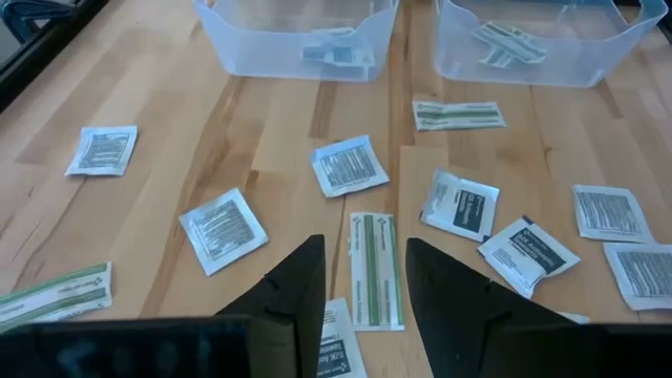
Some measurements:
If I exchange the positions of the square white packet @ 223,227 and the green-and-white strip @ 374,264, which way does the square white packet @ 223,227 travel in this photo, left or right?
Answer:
Right
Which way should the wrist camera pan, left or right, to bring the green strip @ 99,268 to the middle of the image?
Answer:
Left
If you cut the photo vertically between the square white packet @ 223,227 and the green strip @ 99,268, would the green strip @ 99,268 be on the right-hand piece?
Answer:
No
